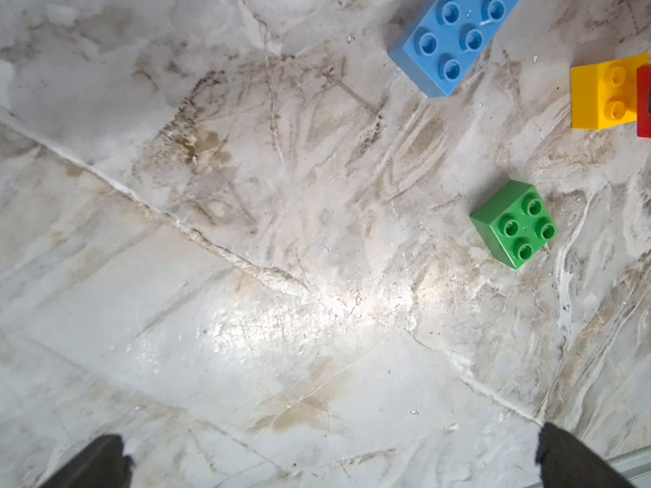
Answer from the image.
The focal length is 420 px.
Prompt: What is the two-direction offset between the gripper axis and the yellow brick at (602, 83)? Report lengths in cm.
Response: The move is 14.0 cm to the right and 4.7 cm up.

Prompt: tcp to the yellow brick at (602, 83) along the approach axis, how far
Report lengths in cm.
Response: I'd say 16.0 cm.

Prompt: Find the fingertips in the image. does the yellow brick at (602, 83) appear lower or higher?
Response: The yellow brick at (602, 83) is higher in the image.

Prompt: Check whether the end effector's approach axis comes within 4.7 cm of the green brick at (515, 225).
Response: no

